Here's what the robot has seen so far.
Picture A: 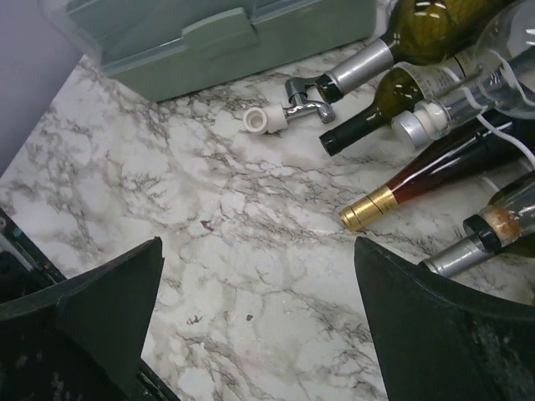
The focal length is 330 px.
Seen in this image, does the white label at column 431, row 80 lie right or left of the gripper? right
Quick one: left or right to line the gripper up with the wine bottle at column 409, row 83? right
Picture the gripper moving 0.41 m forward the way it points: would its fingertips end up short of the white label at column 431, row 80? no
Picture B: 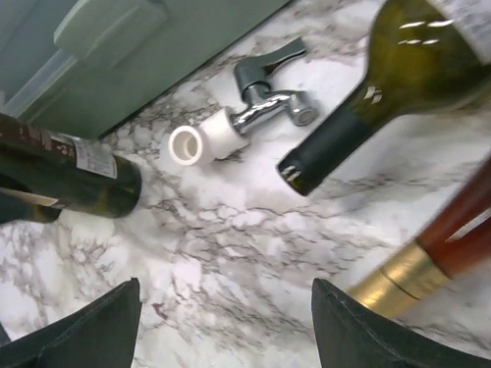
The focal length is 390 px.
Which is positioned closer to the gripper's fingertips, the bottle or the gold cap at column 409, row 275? gold cap
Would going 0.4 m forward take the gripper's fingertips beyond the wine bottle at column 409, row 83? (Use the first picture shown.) yes
